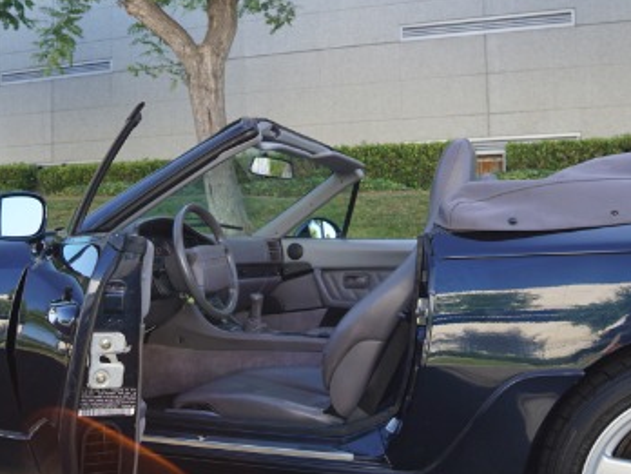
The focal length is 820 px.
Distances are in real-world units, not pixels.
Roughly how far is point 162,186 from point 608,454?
174 centimetres

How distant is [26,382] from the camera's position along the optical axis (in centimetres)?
271

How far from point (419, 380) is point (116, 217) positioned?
1.36m

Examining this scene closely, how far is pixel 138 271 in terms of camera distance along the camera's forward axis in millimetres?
2498

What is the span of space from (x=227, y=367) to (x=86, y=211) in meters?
0.84

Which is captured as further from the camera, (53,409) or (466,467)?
(53,409)

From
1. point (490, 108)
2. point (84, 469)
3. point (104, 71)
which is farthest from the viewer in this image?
point (104, 71)

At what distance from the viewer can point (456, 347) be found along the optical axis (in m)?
2.24

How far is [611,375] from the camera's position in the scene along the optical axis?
2188 millimetres

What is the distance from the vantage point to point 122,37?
1999 centimetres

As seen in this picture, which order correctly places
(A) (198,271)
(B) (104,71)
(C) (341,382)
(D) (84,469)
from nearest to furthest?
1. (D) (84,469)
2. (C) (341,382)
3. (A) (198,271)
4. (B) (104,71)

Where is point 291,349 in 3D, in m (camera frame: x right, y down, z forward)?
(-0.10, 0.47, 3.38)

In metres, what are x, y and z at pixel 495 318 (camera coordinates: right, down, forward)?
(0.48, 0.22, 2.22)

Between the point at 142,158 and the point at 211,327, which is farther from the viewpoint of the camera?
the point at 142,158

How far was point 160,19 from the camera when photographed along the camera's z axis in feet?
34.2

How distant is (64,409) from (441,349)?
3.37 ft

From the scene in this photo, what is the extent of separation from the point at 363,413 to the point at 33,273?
124 centimetres

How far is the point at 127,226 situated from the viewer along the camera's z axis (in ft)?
9.94

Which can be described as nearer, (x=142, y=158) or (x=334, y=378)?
(x=334, y=378)

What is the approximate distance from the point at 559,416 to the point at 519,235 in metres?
0.51

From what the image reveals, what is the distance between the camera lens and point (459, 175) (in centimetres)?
277

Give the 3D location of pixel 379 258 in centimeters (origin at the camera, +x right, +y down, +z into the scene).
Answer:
(35, 12, 452)

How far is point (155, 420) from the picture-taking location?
2.73m
